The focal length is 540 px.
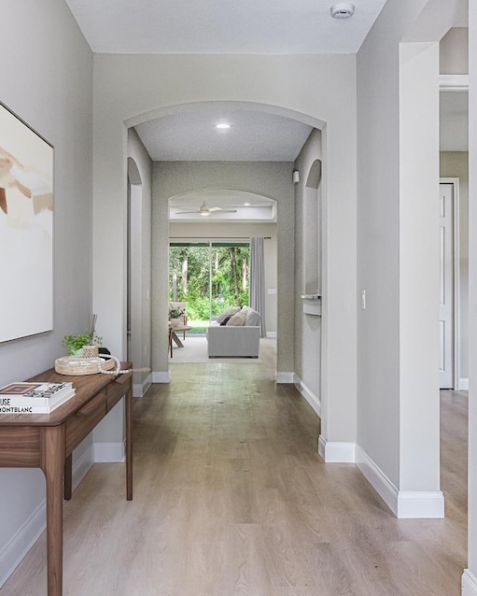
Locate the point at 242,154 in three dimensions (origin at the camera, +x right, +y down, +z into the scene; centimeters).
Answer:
(4, -166, 630)

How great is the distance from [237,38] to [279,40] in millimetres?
269

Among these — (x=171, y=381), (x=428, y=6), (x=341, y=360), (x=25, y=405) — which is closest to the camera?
(x=25, y=405)

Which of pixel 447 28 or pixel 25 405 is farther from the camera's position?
pixel 447 28

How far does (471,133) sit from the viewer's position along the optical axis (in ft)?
6.34

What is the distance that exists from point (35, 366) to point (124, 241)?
1402mm

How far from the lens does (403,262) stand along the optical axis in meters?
2.76

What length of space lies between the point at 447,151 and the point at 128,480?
201 inches

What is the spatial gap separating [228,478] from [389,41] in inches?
103

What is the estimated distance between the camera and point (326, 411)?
365 cm

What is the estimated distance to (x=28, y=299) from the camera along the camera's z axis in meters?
2.29

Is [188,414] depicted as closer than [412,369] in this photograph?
No

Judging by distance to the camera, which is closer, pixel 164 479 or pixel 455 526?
pixel 455 526

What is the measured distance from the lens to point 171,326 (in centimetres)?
986

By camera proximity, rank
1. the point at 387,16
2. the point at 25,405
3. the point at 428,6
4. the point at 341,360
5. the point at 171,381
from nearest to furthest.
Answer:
the point at 25,405 < the point at 428,6 < the point at 387,16 < the point at 341,360 < the point at 171,381

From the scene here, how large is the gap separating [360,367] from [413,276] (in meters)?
0.96

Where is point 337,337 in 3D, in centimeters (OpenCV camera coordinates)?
(66, 27, 363)

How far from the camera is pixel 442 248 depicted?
6.12 metres

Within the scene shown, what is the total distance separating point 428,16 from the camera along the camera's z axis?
97.7 inches

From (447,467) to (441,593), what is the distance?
5.17ft

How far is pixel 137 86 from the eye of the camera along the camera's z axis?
3.58 metres

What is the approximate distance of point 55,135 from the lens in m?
2.75

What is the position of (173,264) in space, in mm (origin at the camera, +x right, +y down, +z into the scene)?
(-1645, -830, 13521)
